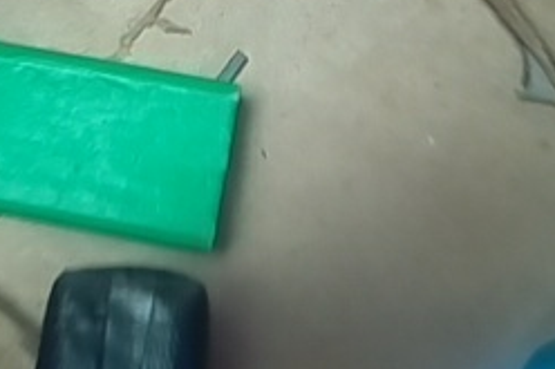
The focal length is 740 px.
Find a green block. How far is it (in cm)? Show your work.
Pixel: (108, 146)
Edges: (39, 221), (69, 56)
Apparent size = sqrt((69 - 39)^2 + (221 - 56)^2) = 168 px
Actual size ≈ 2.8 cm
Distance = focal length * actual size / apparent size = 740 * 2.8 / 168 = 12.3 cm
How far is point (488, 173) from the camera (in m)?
0.13
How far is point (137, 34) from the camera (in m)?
0.14
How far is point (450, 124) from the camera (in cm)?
13.1
